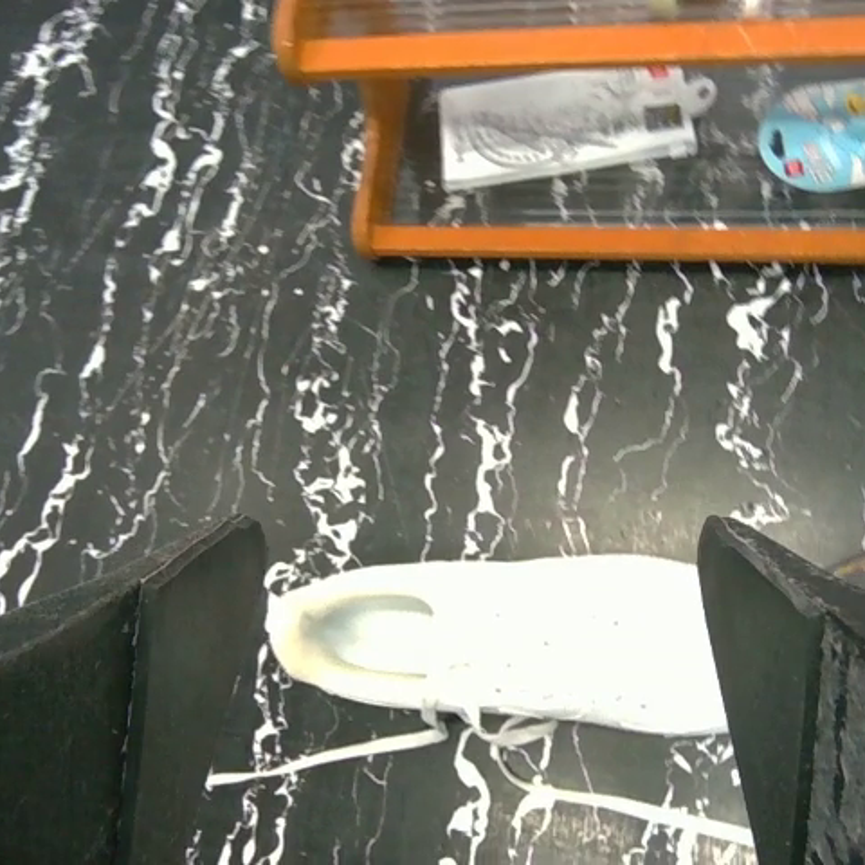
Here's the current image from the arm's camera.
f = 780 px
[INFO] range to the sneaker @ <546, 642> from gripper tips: 26.7 cm
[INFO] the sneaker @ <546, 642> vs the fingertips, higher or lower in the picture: lower
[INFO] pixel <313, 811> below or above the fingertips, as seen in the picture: below
